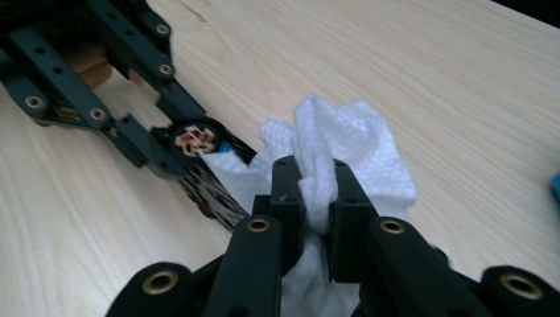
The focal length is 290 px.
Operator: Determine whether the surface at (359, 188) is positioned farther from the camera than the car at (204, 178). (yes/no)
Robot: No.
Operator: What's the straight distance from the white wipe at (357, 144) over to the car at (204, 178) (cm)? Reply in plain English.
Robot: I'd say 7.2 centimetres.
Operator: Camera-to-white wipe at (357, 144) range (cm)? Reply in plain English.
Robot: That's 12.0 centimetres.
Operator: How much farther off is the surface at (114, 283) than the surface at (362, 268) (cm)? Reply in plain English.
Robot: It's 7.6 centimetres deeper.
Operator: What's the length of the vector from the surface at (521, 230) to the surface at (359, 188) (cm)? Reply in plain English.
Robot: It comes to 17.0 centimetres.
Operator: Which of the surface at (180, 164) and the surface at (149, 254) is the camera farther from? Reply in plain English.
Robot: Probably the surface at (149, 254).
Operator: I'd like the distance from the camera to the surface at (521, 230). Answer in cm. Reply in plain English.
Robot: The surface at (521, 230) sits about 18.3 centimetres away.
